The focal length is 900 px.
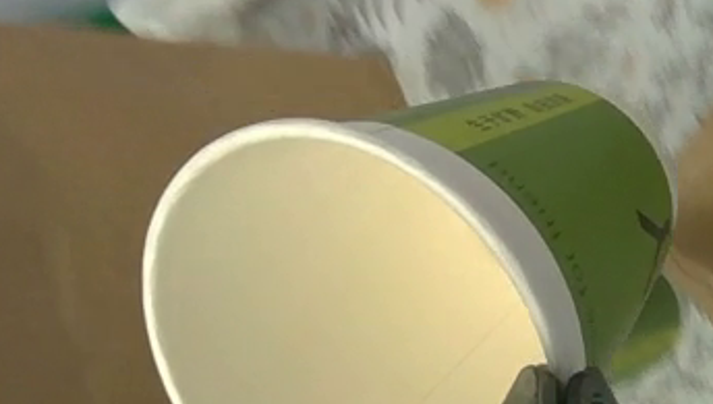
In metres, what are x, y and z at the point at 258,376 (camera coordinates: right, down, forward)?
(-0.019, 0.036, 0.193)

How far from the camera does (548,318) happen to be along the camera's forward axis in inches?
5.23

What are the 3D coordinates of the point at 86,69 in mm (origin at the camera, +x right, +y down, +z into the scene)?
(-135, -67, 515)

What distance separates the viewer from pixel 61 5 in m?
0.884

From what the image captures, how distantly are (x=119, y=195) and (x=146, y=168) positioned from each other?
23mm

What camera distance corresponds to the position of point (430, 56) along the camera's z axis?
2.038ft

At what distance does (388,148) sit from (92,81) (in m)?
0.402

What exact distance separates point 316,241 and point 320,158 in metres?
0.022

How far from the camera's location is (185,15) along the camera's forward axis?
762mm

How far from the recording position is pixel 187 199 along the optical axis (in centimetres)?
17.3

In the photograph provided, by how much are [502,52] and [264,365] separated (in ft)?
1.357

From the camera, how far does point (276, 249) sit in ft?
0.625

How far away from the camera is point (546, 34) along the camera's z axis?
54.1 cm

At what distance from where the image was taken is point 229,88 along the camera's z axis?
0.563 metres

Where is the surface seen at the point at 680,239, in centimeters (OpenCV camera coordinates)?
(15.3, 1.7, 40.6)

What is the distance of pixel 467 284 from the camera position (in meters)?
0.212
